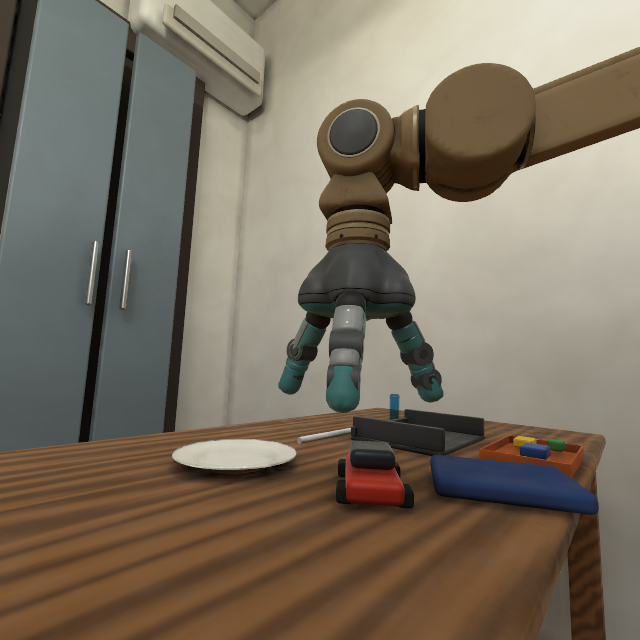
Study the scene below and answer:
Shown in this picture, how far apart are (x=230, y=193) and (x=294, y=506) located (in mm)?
2189

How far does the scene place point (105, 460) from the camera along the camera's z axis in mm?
491

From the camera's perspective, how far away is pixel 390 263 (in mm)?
309

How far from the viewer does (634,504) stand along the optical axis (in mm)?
940

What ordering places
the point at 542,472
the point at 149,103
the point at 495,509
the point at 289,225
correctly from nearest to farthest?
the point at 495,509
the point at 542,472
the point at 149,103
the point at 289,225

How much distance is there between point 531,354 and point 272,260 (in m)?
1.377

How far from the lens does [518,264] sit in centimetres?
119.3

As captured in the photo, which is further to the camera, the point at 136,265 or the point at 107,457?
the point at 136,265

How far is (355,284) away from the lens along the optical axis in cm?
27.5

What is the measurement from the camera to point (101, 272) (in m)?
1.622

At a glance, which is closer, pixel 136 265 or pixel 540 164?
pixel 540 164

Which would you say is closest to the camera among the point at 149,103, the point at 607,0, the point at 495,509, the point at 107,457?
the point at 495,509

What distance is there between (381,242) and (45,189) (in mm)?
1479

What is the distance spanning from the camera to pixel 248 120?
2.370 metres

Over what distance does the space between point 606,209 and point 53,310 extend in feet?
6.055

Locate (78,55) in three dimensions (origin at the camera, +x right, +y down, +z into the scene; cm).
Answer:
(-94.0, -103.0, 138.6)

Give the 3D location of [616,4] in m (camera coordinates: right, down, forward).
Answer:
(0.918, -0.977, 1.102)

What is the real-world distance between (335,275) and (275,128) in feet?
7.246

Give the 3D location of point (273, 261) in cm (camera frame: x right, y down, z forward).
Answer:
(-26.4, -33.2, 202.4)

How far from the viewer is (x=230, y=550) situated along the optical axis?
0.269m

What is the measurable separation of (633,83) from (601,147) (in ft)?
3.396

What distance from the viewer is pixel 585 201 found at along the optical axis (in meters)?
1.092

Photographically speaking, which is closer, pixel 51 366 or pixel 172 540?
pixel 172 540
